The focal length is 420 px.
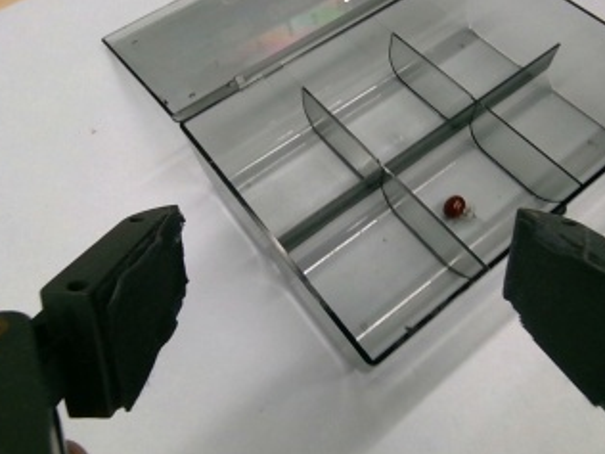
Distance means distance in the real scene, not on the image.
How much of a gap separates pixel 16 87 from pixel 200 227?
15.4 centimetres

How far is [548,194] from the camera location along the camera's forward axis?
19.2cm

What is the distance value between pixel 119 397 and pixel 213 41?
0.776 feet

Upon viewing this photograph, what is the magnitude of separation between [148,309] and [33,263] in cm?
15.8

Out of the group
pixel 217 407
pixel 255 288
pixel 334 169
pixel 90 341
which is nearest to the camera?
pixel 90 341

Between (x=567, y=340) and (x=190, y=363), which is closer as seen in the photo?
(x=567, y=340)

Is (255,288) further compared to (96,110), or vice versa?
(96,110)

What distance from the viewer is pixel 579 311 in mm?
71

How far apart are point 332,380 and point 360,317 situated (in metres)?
0.03

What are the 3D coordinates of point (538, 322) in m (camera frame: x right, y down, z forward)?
(0.048, 0.019, 0.083)

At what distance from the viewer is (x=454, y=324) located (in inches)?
6.92

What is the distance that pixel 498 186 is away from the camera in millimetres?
202

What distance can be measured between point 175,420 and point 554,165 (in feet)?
0.63

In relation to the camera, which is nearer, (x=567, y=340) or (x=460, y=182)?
(x=567, y=340)

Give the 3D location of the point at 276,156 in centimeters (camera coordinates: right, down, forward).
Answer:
(-1.3, -3.7, 21.6)

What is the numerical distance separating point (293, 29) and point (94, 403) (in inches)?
9.59

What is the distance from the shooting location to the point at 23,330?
0.205 feet

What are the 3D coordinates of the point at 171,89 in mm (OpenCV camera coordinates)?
(-76, -80, 242)

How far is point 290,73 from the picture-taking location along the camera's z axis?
241 mm

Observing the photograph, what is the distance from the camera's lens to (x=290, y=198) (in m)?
0.21

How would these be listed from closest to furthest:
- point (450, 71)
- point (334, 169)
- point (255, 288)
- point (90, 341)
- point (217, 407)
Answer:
point (90, 341), point (217, 407), point (255, 288), point (334, 169), point (450, 71)

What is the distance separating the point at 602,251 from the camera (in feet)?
0.23

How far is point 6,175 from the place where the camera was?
0.22 meters
